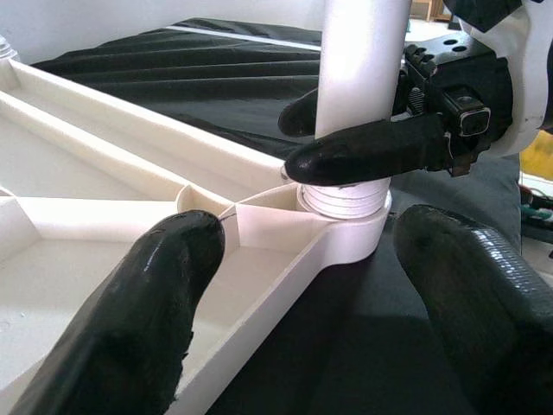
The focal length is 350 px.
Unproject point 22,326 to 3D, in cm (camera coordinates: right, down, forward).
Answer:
(-12.6, 5.9, 17.0)

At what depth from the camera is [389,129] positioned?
149 mm

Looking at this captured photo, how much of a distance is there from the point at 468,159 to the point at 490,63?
0.04m

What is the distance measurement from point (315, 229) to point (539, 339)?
148mm

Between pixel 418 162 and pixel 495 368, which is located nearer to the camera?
pixel 495 368

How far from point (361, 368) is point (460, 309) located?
109 mm

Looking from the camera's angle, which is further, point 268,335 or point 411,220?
point 268,335

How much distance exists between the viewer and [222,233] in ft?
0.33

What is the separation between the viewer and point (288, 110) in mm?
226

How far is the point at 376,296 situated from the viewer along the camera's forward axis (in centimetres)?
19.6

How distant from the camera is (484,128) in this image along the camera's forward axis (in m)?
0.15

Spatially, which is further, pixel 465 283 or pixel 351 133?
pixel 351 133

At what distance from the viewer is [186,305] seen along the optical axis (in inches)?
2.90

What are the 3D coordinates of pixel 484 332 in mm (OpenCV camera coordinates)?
(37, 23, 64)

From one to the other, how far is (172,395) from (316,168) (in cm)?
10.2

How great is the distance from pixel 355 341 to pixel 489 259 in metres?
0.12

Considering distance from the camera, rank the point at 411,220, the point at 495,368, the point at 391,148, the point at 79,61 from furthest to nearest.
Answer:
1. the point at 79,61
2. the point at 391,148
3. the point at 411,220
4. the point at 495,368

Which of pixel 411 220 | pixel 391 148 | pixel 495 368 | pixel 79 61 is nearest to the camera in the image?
pixel 495 368

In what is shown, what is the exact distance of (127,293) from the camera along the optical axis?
0.204 ft

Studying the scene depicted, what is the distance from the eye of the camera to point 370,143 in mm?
147

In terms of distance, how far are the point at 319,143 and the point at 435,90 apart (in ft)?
0.19

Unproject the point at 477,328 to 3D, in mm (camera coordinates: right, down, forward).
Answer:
(36, 23, 66)

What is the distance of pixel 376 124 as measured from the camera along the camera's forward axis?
0.15 metres
